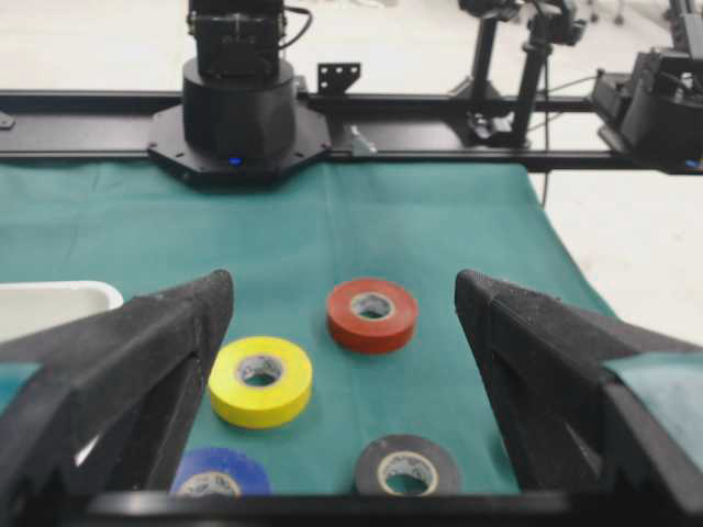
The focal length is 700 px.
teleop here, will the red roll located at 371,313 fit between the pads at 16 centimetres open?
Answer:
Yes
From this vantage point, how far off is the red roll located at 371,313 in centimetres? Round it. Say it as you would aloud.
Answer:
Fifty-nine centimetres
